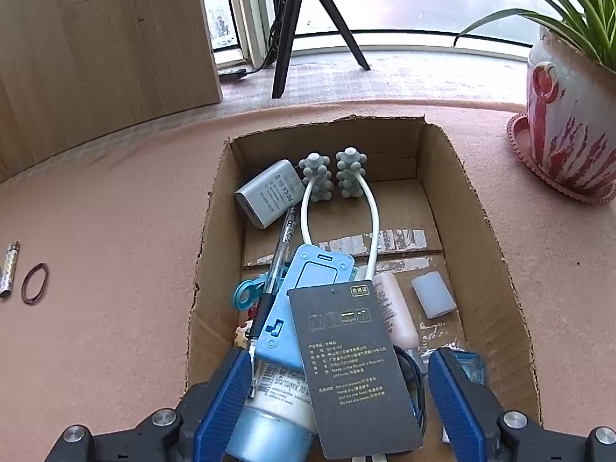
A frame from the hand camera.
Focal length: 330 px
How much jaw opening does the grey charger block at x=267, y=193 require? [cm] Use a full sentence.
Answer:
The estimated width of the grey charger block at x=267, y=193 is 5.0 centimetres.
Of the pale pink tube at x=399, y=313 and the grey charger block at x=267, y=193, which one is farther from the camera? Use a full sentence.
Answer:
Of the grey charger block at x=267, y=193 and the pale pink tube at x=399, y=313, the one with the larger depth is the grey charger block.
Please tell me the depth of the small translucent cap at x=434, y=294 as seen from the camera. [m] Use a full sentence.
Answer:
The small translucent cap at x=434, y=294 is at a depth of 0.217 metres.
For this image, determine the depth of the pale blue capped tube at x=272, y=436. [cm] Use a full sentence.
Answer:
Measured from the camera, the pale blue capped tube at x=272, y=436 is 15.1 centimetres away.
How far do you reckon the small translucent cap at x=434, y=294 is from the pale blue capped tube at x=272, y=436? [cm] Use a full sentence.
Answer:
The estimated distance from the pale blue capped tube at x=272, y=436 to the small translucent cap at x=434, y=294 is 13.7 centimetres.
